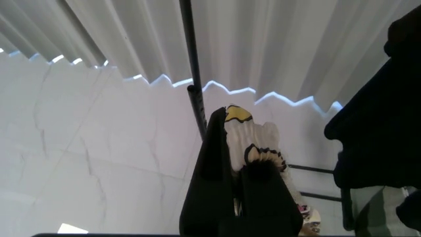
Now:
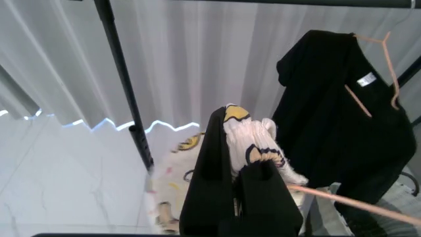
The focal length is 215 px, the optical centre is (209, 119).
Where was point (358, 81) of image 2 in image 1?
out of view
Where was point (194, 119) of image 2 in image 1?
[251, 84]
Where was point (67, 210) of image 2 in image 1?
[126, 154]
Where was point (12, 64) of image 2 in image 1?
[86, 14]
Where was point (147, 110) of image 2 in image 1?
[205, 69]
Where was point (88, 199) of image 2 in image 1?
[144, 148]
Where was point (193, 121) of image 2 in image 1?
[250, 86]
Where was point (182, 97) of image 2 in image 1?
[242, 59]
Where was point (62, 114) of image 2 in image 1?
[124, 68]
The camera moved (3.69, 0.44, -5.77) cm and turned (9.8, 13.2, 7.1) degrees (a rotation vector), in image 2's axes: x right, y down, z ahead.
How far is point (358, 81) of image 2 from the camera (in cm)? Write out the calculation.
Same point in image 1: out of view, so can't triangulate
Estimated depth ~ 51.4 cm
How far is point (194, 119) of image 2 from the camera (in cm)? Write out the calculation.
Same point in image 1: (251, 84)
Lens distortion: small
Without the rotation = (251, 84) rotated by (-9.8, -13.2, -7.1) degrees = (198, 120)
Disparity in x = 198 - 194 = 4 px, too small to triangulate
Estimated depth ~ 153.6 cm
